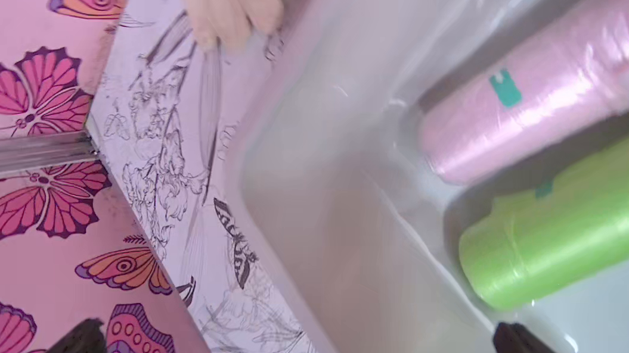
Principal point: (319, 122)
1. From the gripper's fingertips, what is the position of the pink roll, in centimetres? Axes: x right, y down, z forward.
(13.5, -7.4, 8.7)
